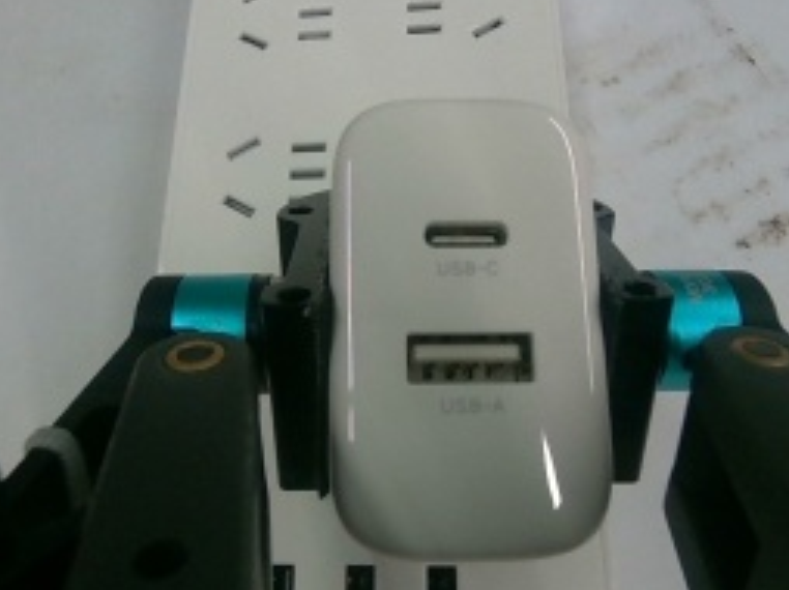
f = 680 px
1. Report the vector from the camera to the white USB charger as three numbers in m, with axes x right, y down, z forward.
[0.010, 0.006, 0.087]
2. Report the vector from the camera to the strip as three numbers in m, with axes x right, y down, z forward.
[-0.008, -0.052, 0.153]
